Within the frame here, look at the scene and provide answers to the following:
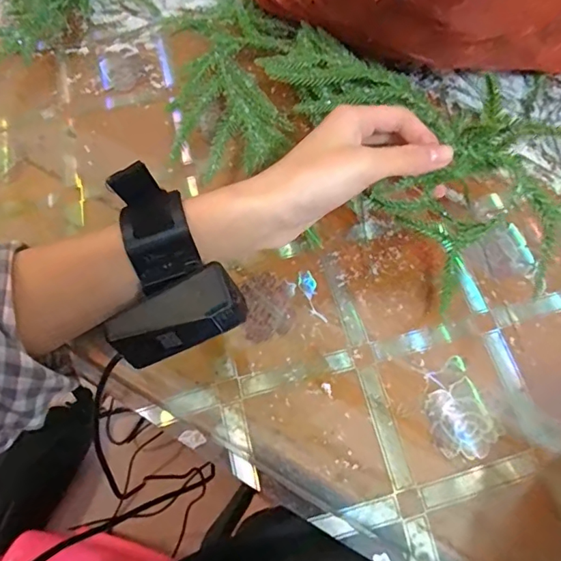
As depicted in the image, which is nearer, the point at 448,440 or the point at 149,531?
the point at 448,440

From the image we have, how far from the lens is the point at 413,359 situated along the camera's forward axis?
1.019ft

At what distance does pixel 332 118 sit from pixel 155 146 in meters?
0.14

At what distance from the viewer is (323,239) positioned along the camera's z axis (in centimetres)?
34.4

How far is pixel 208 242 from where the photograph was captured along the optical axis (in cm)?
26.9

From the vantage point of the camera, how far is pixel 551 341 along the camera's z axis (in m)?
0.32

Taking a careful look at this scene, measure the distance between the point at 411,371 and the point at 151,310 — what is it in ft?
0.52

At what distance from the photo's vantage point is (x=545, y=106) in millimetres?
408

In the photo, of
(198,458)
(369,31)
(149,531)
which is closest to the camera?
(369,31)

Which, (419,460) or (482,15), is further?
(482,15)

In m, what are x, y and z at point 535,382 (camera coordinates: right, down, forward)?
(0.152, 0.061, 0.311)

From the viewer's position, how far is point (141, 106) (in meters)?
0.39

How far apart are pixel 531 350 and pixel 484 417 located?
5.3 cm

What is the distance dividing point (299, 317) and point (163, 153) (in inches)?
6.16

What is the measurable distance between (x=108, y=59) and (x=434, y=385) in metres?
0.35

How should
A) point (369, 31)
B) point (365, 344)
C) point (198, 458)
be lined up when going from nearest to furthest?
point (365, 344) < point (369, 31) < point (198, 458)

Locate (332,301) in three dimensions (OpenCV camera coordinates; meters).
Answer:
(0.033, 0.013, 0.324)

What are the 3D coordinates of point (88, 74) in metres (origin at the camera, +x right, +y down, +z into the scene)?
(-0.155, -0.166, 0.402)

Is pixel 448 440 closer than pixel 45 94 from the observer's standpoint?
Yes

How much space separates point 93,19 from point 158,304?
316mm

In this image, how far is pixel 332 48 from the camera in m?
0.38

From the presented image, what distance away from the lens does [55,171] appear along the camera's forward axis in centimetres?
35.6

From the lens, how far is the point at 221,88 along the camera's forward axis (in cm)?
37.8
